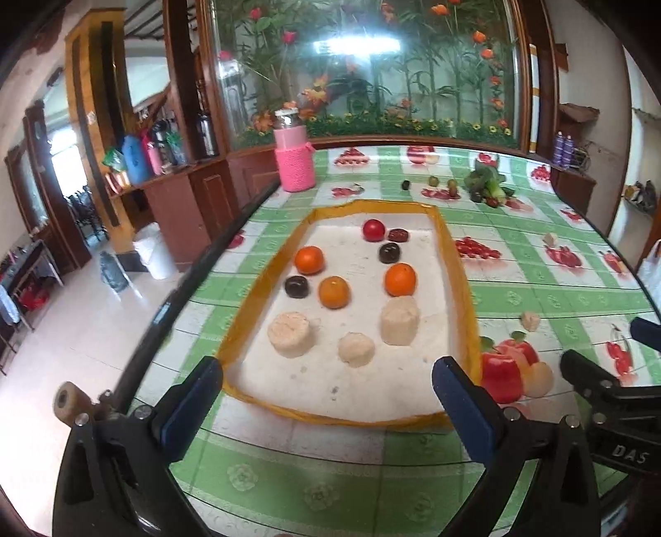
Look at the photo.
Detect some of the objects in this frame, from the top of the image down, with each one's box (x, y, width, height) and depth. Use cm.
- pink thermos bottle: [274, 108, 42, 84], 45.8 cm
- blue plastic jug: [122, 135, 30, 50], 118.7 cm
- red round fruit: [362, 219, 24, 23], 32.5 cm
- white bucket: [133, 223, 44, 57], 146.8 cm
- dried red date: [387, 228, 22, 14], 32.4 cm
- dark round fruit: [378, 242, 23, 22], 28.9 cm
- orange citrus fruit: [294, 246, 31, 29], 27.9 cm
- orange citrus fruit: [383, 263, 34, 34], 23.9 cm
- dark round fruit: [284, 276, 26, 23], 26.0 cm
- orange citrus fruit: [318, 276, 33, 33], 23.9 cm
- beige root vegetable chunk: [380, 296, 40, 50], 19.3 cm
- beige root vegetable chunk: [267, 312, 47, 46], 19.7 cm
- beige root vegetable chunk: [338, 333, 37, 35], 19.3 cm

